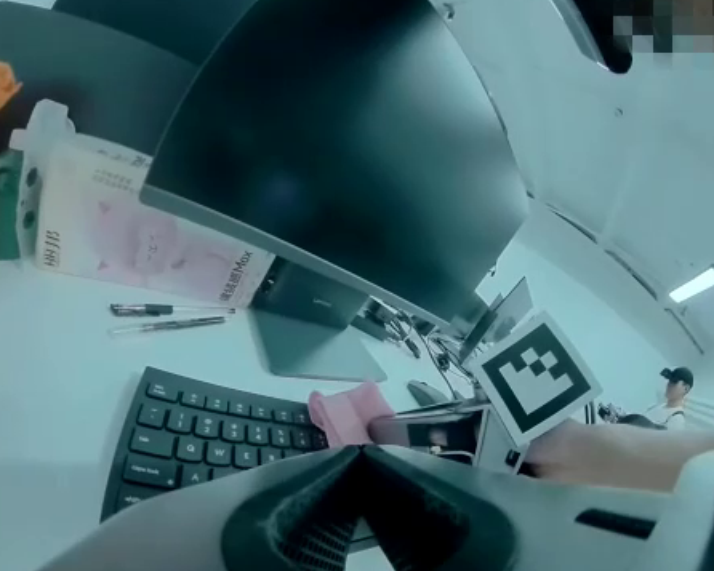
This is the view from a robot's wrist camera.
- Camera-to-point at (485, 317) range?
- It's 1.009 metres away.
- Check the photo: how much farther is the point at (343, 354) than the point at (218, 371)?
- About 0.164 metres.
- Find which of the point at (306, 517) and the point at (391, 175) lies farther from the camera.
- The point at (391, 175), it's more distant.
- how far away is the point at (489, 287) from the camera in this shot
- Somewhere near 4.101 metres.
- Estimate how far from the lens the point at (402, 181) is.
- It's 0.277 metres away.
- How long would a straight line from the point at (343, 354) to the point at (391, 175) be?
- approx 0.262 metres
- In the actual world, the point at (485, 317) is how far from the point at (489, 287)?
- ~3.584 metres
